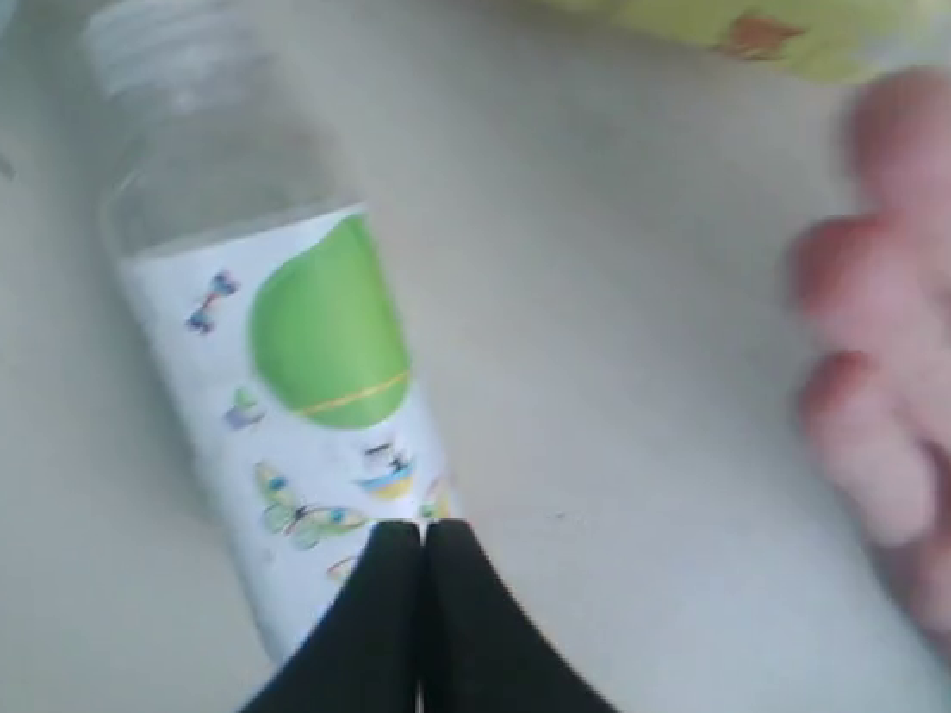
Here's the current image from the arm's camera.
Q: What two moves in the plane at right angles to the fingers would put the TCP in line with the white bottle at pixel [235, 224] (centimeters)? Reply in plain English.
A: 4 centimeters to the left and 3 centimeters up to line up with the white bottle at pixel [235, 224].
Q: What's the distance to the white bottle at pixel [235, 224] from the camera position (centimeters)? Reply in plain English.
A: Somewhere near 19 centimeters.
